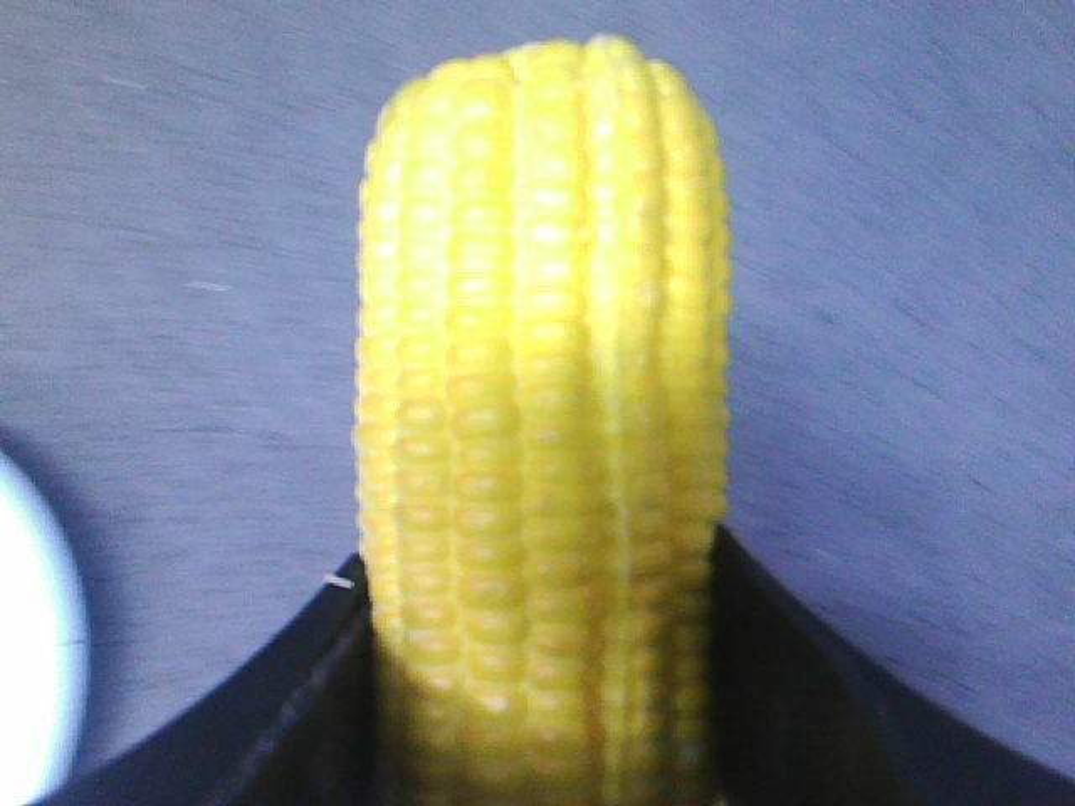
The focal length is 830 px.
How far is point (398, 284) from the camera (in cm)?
9.8
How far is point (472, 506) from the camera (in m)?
0.093
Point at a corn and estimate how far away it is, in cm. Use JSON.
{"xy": [546, 387], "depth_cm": 9.3}
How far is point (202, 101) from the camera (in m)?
0.335
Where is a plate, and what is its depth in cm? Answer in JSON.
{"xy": [34, 657], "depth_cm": 25.6}
